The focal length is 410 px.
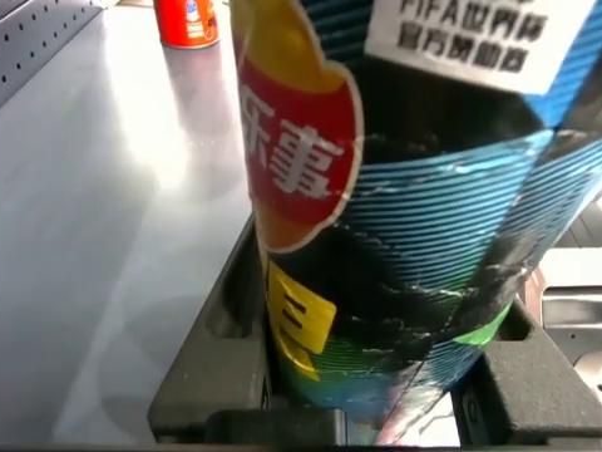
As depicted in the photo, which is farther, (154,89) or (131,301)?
(154,89)

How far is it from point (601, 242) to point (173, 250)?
0.421m

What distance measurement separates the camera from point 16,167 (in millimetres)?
318

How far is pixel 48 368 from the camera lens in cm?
20.4

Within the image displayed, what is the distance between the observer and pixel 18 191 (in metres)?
0.298

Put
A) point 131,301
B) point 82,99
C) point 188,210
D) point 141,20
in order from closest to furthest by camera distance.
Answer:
1. point 131,301
2. point 188,210
3. point 82,99
4. point 141,20

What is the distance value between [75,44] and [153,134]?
0.773ft

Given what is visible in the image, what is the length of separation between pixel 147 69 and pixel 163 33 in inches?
1.91

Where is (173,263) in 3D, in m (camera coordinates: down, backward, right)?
(0.022, -0.249, -0.075)

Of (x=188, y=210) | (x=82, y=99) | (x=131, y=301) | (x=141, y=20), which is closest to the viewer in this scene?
(x=131, y=301)

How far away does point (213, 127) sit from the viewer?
0.353m

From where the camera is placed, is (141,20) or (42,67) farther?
(141,20)

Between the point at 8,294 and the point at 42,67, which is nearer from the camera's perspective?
the point at 8,294

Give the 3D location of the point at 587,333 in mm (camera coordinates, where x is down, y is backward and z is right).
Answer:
(94, -343, 250)

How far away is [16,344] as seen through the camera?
21.3cm

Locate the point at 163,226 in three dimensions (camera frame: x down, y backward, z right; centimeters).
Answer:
(0.1, -27.0, -8.8)

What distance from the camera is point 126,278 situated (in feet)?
0.791

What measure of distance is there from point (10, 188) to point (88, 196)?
5.8cm

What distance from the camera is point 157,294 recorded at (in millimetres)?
233

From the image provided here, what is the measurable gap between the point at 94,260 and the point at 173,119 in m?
0.158

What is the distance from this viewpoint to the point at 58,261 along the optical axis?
0.826ft

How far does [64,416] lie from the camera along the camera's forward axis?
188 mm

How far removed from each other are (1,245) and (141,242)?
0.085 metres
